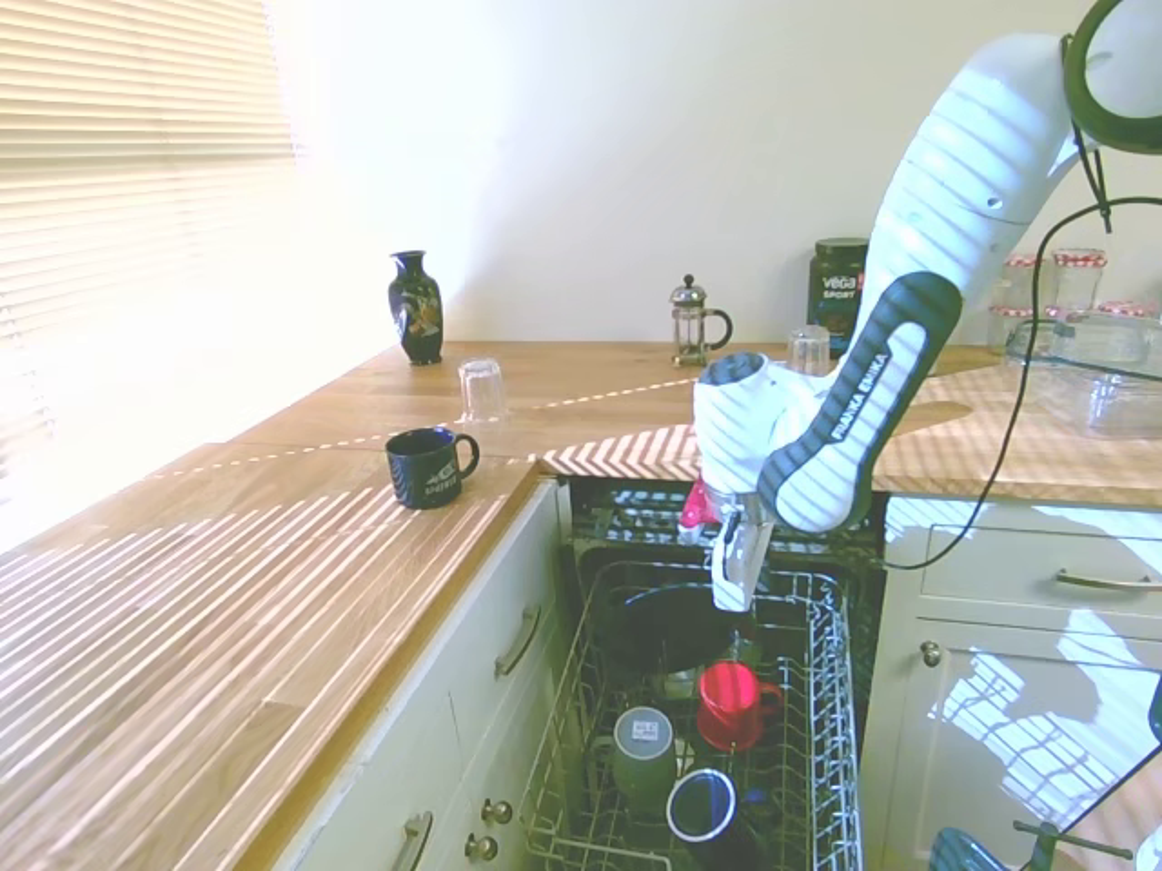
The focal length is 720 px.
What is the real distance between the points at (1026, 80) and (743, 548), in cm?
47.0
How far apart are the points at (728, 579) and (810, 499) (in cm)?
16.6
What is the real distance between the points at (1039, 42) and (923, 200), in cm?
11.8
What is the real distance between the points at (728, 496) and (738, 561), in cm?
6.9
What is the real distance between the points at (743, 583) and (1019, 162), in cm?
45.3
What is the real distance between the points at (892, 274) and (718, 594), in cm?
37.7
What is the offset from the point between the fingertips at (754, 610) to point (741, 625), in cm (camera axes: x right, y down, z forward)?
-2.8, 0.5, -5.2
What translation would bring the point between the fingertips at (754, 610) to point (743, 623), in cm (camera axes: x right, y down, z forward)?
-2.6, 0.1, -5.6
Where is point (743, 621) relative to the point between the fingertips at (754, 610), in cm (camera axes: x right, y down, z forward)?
-2.7, -0.1, -5.9
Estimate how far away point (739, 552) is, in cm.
75.8
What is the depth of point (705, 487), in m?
0.795
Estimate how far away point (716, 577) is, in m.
0.769
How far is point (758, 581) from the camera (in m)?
0.933
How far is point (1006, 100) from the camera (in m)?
0.492
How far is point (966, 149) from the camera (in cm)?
51.4
